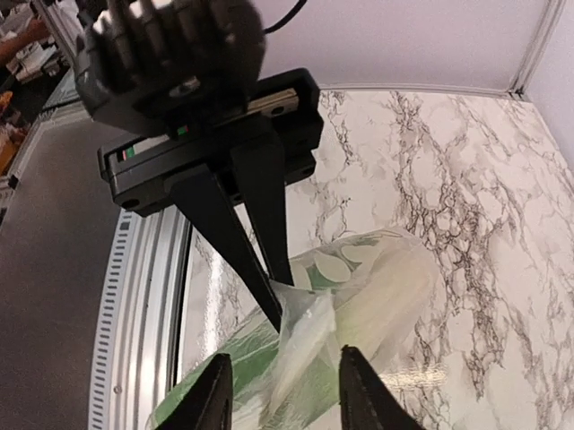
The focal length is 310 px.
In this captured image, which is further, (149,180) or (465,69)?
(465,69)

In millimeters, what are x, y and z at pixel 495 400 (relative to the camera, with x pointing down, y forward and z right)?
(241, 278, 277)

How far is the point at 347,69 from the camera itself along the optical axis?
23.83 inches

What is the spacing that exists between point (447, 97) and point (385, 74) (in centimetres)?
15.0

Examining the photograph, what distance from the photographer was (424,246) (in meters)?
0.396

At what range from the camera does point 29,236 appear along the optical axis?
1.584 ft

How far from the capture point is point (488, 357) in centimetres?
30.8

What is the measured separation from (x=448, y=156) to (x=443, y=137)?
0.043 m

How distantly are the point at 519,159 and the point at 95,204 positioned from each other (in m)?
0.784

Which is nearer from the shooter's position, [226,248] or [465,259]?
[226,248]

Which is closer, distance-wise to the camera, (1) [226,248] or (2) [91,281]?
(1) [226,248]

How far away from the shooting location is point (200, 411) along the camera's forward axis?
0.067 m

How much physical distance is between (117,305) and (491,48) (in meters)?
0.885

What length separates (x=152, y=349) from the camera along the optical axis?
1.198ft

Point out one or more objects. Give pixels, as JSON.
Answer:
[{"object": "bag", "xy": [309, 336]}]

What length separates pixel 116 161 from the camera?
0.376ft

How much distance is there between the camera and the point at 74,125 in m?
0.629

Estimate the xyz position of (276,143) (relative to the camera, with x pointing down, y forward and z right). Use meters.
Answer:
(-0.027, 0.117, -0.001)
